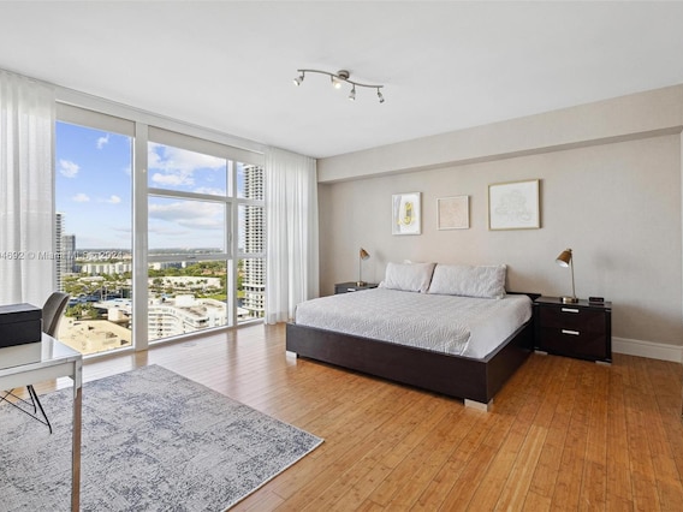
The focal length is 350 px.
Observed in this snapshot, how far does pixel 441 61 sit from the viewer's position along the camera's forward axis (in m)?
2.80

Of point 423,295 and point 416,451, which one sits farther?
point 423,295

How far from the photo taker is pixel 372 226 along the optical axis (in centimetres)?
570

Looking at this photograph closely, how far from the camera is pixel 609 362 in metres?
3.35

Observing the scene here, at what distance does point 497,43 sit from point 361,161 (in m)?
3.02

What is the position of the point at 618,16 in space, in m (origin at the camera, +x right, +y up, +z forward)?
(1.81, 1.57, 2.20)

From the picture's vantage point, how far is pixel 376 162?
206 inches

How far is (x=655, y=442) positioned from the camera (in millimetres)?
2018

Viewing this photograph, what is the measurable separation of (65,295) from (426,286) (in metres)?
3.64

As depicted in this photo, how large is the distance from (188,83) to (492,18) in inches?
103

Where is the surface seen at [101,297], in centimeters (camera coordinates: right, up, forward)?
(-266, -46, 395)

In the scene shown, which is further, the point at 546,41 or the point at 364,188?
the point at 364,188

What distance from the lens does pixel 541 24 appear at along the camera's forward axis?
2310mm

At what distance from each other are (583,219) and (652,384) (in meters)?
1.80

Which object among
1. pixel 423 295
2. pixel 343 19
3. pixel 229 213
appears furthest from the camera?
pixel 229 213

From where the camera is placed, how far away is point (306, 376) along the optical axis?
3.23 meters

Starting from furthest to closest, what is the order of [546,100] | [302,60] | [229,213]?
[229,213]
[546,100]
[302,60]

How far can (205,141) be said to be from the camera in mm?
4729

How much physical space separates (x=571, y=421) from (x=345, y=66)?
3179mm

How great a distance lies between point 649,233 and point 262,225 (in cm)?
484

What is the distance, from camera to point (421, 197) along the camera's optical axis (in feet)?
16.7

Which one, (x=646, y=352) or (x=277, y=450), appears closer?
(x=277, y=450)

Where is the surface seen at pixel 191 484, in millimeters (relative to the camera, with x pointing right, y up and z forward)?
(-756, -1161, 1788)
